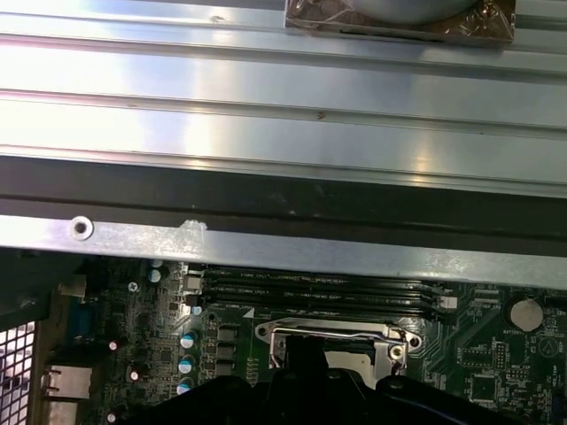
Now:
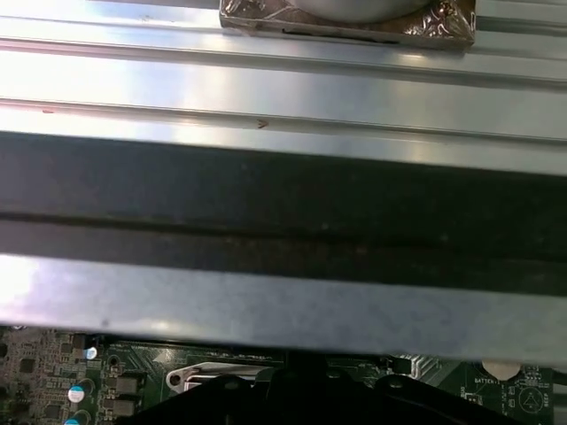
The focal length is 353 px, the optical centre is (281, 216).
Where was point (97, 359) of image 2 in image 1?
[200, 315]
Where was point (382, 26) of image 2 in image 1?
[430, 26]
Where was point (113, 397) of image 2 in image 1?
[213, 345]
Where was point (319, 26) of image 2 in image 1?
[374, 27]
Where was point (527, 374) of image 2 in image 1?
[546, 327]
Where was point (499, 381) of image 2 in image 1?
[523, 332]
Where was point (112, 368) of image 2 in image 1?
[211, 322]
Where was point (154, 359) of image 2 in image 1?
[244, 316]
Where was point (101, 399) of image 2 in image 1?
[203, 346]
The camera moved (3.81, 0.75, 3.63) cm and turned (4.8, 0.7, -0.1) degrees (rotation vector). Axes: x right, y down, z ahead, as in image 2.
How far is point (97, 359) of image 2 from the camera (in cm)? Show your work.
In image 1: (200, 315)
Lens distortion: small
With the camera's turn undone = (200, 315) rotated by (-4.8, -0.7, 0.1) degrees = (193, 348)
Shift in x = 193 - 97 = 96 px
Pixels from centre = 193 - 281 = -88 px
Depth = (focal length × move right - pixels from centre × move ahead) / shift = (353 × 3.81 - (-88) × 3.63) / 96 = (1344.93 - (-319.44)) / 96 = 1664.37 / 96 = 17.3 cm
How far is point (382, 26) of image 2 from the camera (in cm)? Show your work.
In image 1: (430, 26)
Lens distortion: small
With the camera's turn undone = (430, 26) rotated by (-4.8, -0.7, 0.1) degrees = (419, 64)
Shift in y = 64 - 26 = 38 px
Pixels from centre = 64 - 216 = -152 px
Depth = (focal length × move down - pixels from centre × move ahead) / shift = (353 × 0.75 - (-152) × 3.63) / 38 = (264.75 - (-551.76)) / 38 = 816.51 / 38 = 21.5 cm
